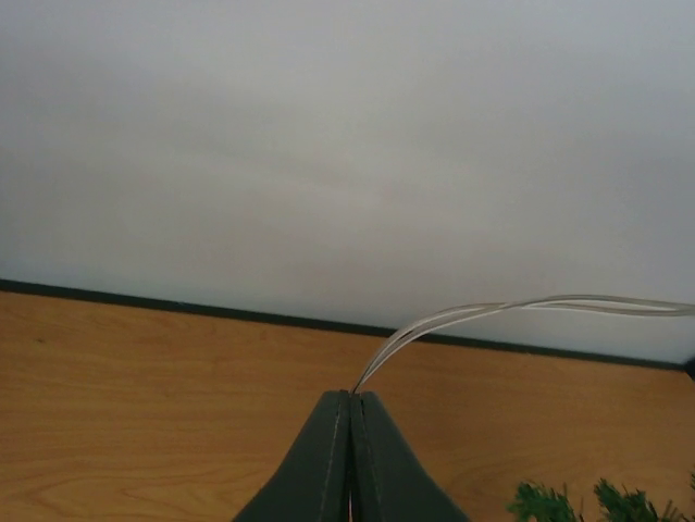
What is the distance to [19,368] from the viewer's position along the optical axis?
409mm

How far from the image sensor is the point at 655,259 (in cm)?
58.2

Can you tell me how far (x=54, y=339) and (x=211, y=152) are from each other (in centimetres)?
26.3

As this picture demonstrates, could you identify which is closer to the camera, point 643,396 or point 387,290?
point 387,290

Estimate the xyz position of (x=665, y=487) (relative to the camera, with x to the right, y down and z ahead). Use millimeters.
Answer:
(448, 319, 596)

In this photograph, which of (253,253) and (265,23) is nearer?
(265,23)

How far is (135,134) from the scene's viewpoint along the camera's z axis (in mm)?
365

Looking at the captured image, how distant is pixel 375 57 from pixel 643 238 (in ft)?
1.43

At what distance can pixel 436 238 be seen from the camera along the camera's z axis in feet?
1.65

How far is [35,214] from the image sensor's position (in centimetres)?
41.6

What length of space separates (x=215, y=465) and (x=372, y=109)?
368mm

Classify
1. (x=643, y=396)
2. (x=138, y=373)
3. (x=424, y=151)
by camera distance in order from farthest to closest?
1. (x=643, y=396)
2. (x=138, y=373)
3. (x=424, y=151)

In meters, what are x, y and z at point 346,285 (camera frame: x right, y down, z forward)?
(-0.001, 0.032, 0.551)

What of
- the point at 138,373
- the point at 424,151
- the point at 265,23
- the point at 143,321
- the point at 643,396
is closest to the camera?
the point at 265,23

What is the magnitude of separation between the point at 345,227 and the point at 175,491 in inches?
12.06

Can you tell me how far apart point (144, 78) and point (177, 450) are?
1.108ft

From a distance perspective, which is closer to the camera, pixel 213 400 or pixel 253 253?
pixel 213 400

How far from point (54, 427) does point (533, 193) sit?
532mm

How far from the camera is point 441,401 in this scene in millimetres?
560

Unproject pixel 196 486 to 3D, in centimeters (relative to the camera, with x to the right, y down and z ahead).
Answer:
(-14.2, 21.2, 39.5)

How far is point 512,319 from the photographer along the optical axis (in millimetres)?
654

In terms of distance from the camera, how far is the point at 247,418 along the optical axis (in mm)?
456

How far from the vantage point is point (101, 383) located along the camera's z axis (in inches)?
16.78
